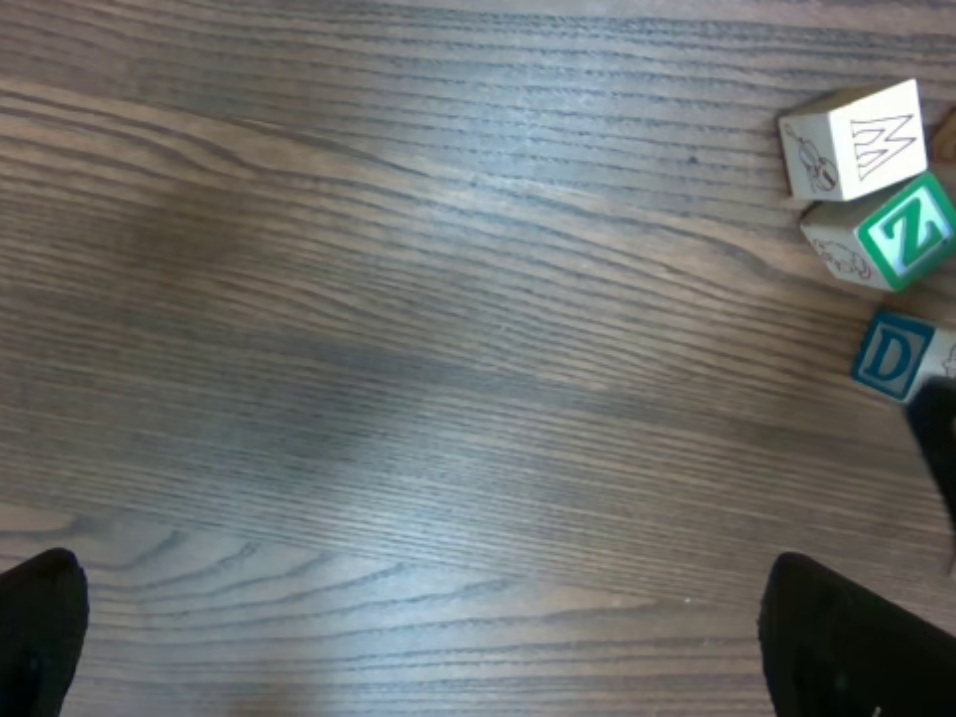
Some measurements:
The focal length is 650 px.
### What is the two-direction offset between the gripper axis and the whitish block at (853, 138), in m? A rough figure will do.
Move 0.14 metres to the right and 0.05 metres up.

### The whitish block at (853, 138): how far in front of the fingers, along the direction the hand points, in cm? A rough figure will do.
Close to 15 centimetres.

